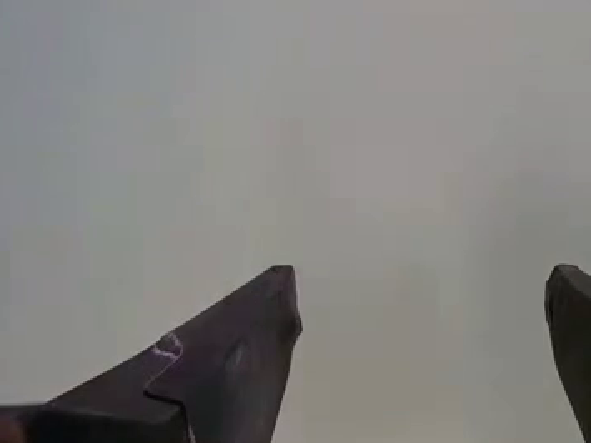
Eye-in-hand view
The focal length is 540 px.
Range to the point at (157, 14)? Approximately 24.6 centimeters.
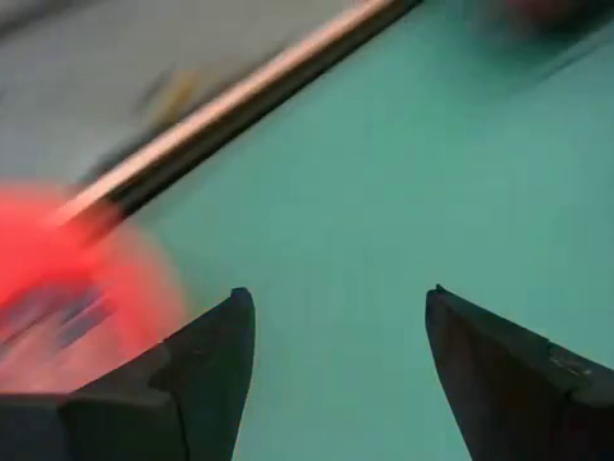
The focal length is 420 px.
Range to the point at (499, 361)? Approximately 7.2 centimeters.
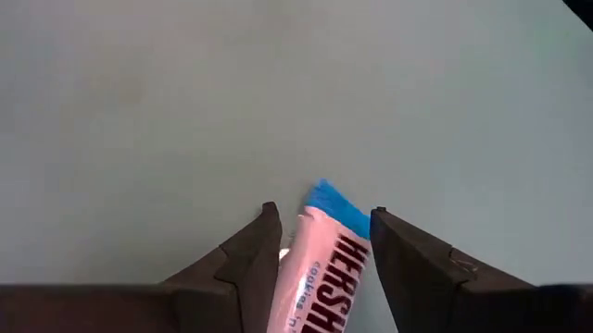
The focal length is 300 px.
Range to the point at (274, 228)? Approximately 8.9 centimeters.
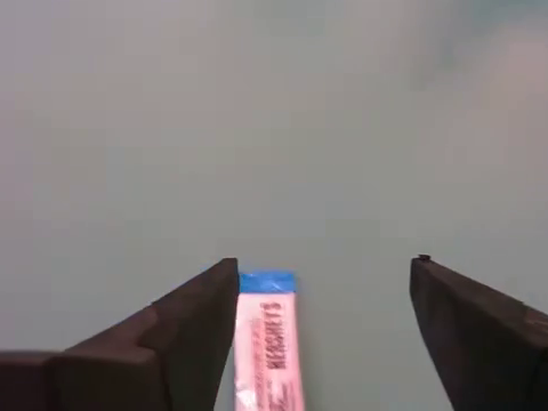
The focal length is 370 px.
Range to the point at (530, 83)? Approximately 32.3 centimeters.
